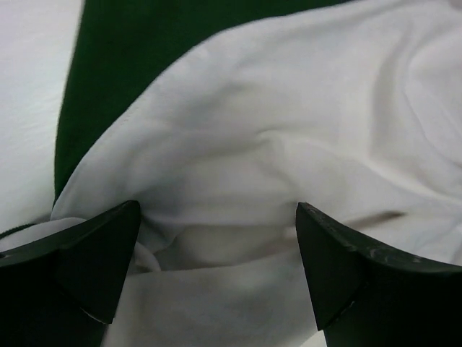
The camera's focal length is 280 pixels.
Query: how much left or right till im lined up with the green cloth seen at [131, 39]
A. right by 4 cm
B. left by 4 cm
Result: B
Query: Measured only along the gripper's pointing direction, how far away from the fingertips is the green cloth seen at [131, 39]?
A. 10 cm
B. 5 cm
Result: B
